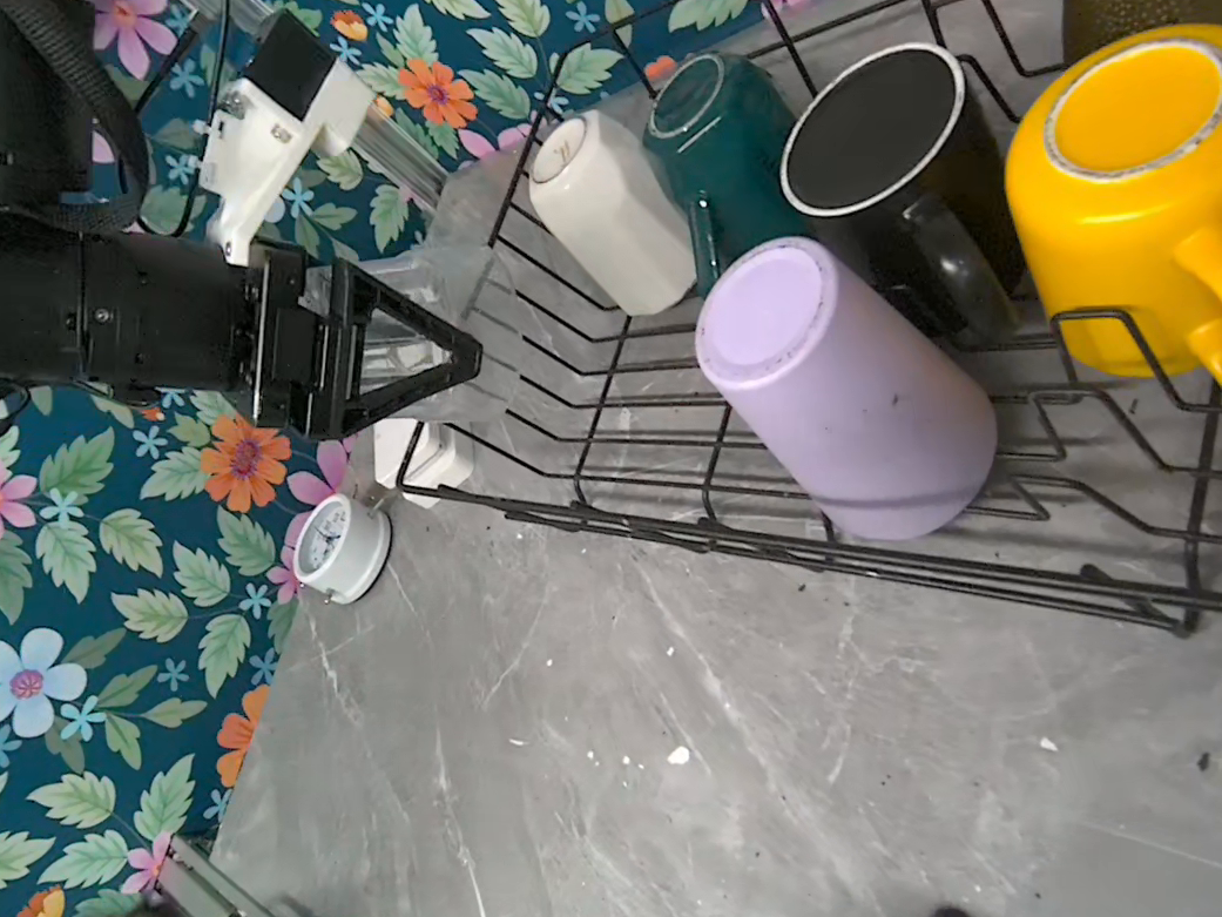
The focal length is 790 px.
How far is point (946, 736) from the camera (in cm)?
34.6
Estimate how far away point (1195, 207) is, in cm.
24.7
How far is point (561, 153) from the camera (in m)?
0.483
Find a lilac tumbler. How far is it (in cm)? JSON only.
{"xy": [863, 408], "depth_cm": 29.9}
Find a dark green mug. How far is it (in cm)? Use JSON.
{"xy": [722, 119], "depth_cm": 39.3}
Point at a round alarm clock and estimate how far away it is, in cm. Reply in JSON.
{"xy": [346, 534], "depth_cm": 68.3}
